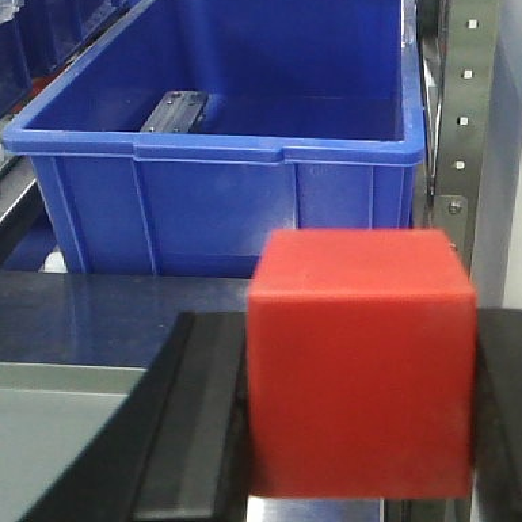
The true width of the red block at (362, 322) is 3 centimeters.
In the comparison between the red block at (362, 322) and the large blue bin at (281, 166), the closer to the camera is the red block.
